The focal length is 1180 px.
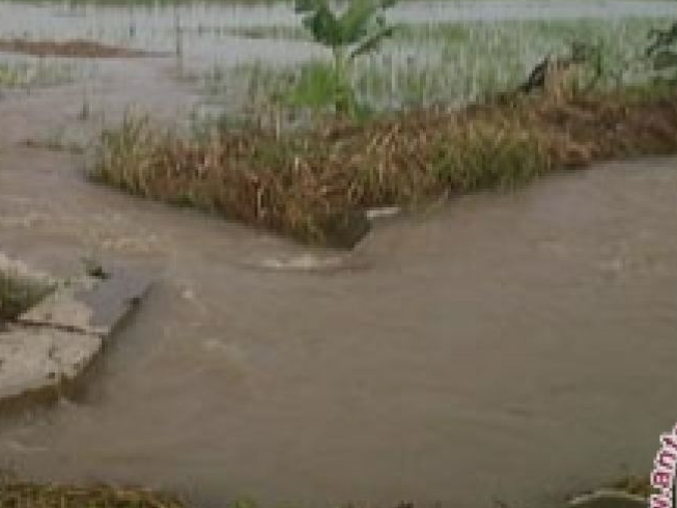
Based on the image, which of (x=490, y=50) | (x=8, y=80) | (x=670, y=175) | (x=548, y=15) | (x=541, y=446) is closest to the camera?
(x=541, y=446)

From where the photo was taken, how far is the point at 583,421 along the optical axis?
4998 mm

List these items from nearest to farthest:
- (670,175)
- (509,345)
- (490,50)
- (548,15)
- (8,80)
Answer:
(509,345) < (670,175) < (8,80) < (490,50) < (548,15)

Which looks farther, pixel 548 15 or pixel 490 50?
pixel 548 15

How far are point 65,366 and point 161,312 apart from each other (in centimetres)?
120

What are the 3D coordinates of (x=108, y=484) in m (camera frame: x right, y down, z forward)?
(-0.78, 0.78, 4.03)

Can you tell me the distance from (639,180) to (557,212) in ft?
5.18

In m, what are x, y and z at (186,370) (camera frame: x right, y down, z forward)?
(-0.69, 0.52, 5.32)

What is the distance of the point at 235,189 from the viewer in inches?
323

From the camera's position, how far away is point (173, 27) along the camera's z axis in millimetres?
24544

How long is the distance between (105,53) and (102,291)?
13.6 metres

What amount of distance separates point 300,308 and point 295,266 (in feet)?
2.86

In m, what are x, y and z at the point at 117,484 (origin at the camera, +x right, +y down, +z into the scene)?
(-0.76, 0.80, 4.09)

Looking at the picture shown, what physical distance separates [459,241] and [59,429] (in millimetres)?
4032

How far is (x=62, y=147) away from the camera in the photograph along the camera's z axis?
1025 cm

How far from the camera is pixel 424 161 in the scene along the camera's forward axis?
9.08m

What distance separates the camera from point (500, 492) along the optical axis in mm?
4308

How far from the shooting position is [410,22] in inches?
1018

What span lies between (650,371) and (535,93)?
642cm

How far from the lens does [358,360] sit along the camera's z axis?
5.61m

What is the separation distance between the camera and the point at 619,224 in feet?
28.7

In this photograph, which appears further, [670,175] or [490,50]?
[490,50]

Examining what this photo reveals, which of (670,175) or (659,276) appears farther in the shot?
(670,175)
